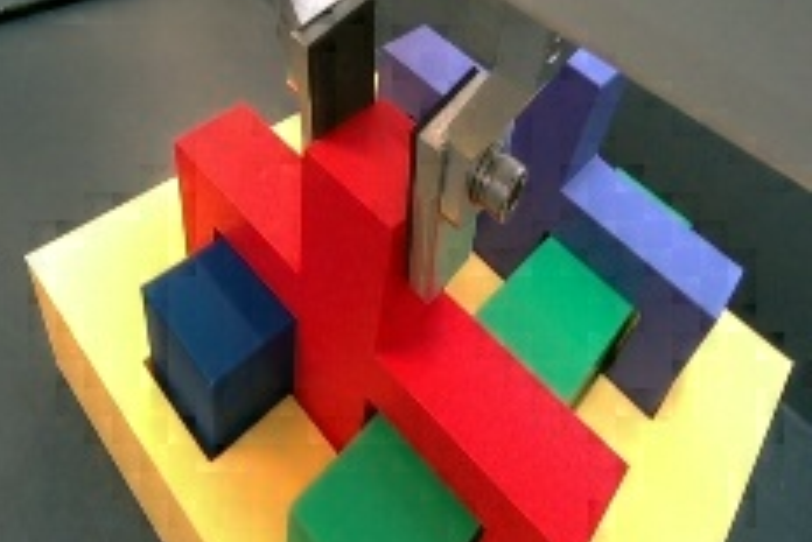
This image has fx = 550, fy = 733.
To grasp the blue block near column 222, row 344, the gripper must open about 5cm.
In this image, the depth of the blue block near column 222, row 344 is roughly 16cm.
